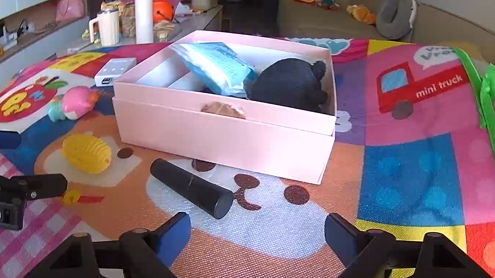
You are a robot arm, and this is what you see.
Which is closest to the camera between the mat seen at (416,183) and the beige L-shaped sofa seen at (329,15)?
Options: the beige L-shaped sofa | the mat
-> the mat
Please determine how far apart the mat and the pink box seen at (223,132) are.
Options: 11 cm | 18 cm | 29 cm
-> 18 cm
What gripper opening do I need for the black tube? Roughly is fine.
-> 2 cm
